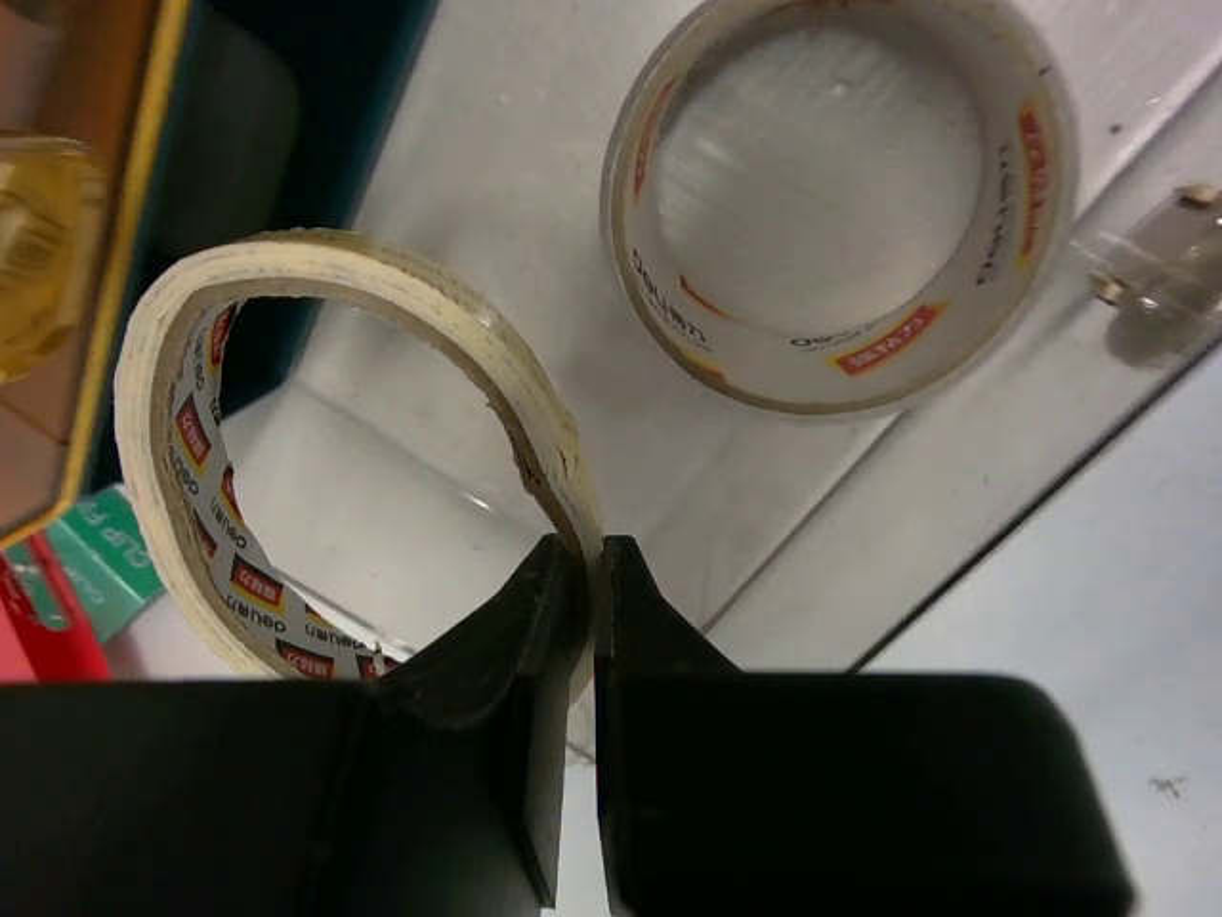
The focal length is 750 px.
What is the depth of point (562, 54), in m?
0.177
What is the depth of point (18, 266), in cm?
13.0
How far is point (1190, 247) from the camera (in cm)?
13.1
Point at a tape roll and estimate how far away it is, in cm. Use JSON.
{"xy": [821, 367], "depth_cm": 17.4}
